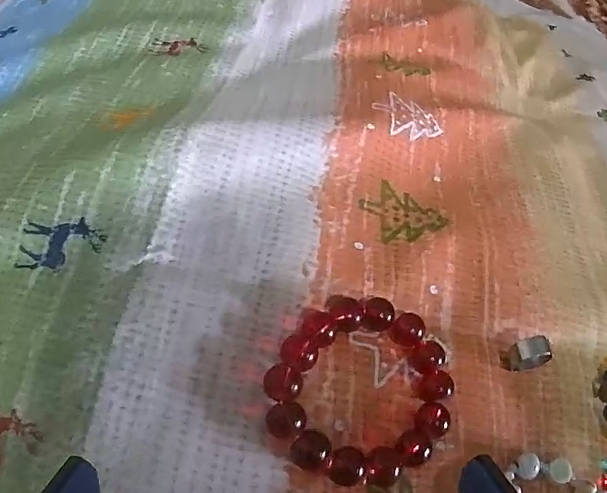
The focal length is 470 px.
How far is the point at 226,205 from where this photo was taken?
7.74 inches

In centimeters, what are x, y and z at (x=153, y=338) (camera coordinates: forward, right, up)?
(15.6, -5.3, -3.1)

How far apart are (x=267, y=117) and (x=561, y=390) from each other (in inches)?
7.54

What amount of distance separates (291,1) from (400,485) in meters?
0.325

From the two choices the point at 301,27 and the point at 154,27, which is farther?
the point at 301,27

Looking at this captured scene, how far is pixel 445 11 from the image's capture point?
36.8 cm

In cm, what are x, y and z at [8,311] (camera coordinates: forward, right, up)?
(15.0, -11.0, -2.0)

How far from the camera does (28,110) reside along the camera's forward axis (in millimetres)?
215

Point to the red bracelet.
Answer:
(359, 393)

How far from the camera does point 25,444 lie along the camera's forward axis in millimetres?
124

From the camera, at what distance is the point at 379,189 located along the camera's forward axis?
0.728ft

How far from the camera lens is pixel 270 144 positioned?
0.223 m

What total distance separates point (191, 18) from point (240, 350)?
24.1cm

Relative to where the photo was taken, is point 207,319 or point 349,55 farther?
point 349,55

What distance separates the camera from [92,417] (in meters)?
0.135

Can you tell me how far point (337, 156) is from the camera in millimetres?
228

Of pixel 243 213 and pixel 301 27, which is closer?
pixel 243 213

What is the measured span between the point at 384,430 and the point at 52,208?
16.1cm
